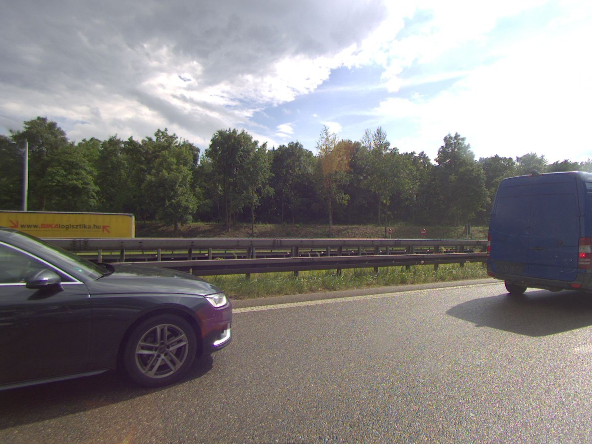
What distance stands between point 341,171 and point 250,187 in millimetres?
14813

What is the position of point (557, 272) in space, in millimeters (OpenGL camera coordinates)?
(4872, -913, -6847)

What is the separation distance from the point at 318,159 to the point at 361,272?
1953 inches

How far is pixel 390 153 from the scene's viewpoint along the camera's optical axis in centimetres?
5827

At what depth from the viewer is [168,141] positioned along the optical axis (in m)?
56.0

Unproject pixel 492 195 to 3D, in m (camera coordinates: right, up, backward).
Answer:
(4.28, 0.56, -8.01)

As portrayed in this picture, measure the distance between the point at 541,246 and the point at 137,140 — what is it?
56.1 m

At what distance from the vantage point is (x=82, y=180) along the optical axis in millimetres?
46793

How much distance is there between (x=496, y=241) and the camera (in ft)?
25.6

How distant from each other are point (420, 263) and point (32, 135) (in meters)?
54.5

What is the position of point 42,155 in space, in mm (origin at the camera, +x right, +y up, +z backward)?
(-33190, 8411, -47366)

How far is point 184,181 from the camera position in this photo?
1952 inches

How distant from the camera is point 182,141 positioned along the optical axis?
56150mm

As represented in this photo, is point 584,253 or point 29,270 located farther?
point 584,253

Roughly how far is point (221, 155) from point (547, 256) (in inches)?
2066

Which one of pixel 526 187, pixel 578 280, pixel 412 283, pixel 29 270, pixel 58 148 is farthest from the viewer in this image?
pixel 58 148

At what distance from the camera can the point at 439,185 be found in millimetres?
72708

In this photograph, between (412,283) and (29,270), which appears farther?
(412,283)

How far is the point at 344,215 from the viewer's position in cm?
7788

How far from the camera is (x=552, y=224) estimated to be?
6.94 metres

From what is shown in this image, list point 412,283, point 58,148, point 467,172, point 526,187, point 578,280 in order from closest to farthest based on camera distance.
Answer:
point 578,280 → point 526,187 → point 412,283 → point 58,148 → point 467,172

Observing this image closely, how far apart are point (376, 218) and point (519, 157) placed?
32.3 metres

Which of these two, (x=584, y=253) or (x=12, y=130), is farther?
(x=12, y=130)
